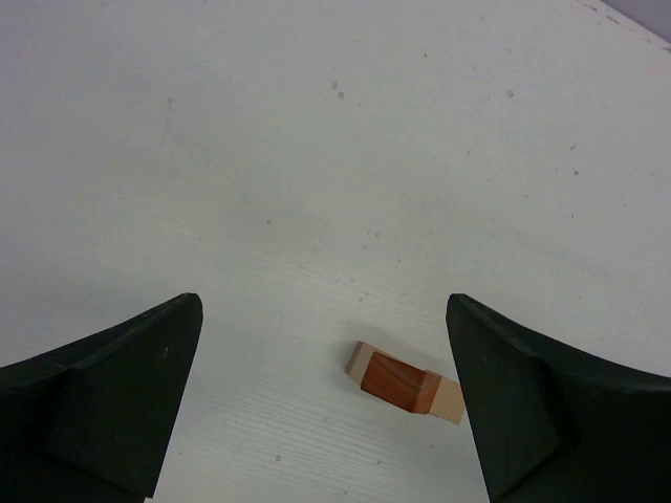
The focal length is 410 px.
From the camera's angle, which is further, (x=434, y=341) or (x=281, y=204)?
(x=434, y=341)

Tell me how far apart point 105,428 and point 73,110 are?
30.9 centimetres

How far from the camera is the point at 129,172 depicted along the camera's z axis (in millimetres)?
316

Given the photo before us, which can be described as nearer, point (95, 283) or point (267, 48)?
point (95, 283)

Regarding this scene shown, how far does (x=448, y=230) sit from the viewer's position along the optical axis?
15.20 inches

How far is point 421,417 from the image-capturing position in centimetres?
36.2

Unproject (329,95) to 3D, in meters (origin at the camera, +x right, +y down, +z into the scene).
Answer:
(-0.011, -0.142, 0.365)

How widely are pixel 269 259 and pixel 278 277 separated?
0.053 feet

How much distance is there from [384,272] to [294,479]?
0.609 feet

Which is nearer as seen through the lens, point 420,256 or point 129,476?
point 129,476

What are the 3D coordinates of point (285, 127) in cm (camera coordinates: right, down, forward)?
(-4.9, -11.0, 35.2)

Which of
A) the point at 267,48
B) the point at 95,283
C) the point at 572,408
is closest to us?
the point at 572,408

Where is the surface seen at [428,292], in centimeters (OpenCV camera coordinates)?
(7.9, 3.5, 37.5)

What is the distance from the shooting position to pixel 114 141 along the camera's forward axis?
12.41 inches

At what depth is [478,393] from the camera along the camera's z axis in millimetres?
114

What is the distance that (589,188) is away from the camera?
437 mm

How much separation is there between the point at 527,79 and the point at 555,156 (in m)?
0.086

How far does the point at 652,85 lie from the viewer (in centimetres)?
47.1

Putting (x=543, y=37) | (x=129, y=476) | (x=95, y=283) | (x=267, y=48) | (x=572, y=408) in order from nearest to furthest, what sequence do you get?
(x=572, y=408) → (x=129, y=476) → (x=95, y=283) → (x=267, y=48) → (x=543, y=37)

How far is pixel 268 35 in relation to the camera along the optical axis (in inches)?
13.99

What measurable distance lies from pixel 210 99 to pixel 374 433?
31.4cm

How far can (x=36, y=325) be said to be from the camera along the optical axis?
29.0 centimetres

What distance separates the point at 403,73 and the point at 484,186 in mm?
134
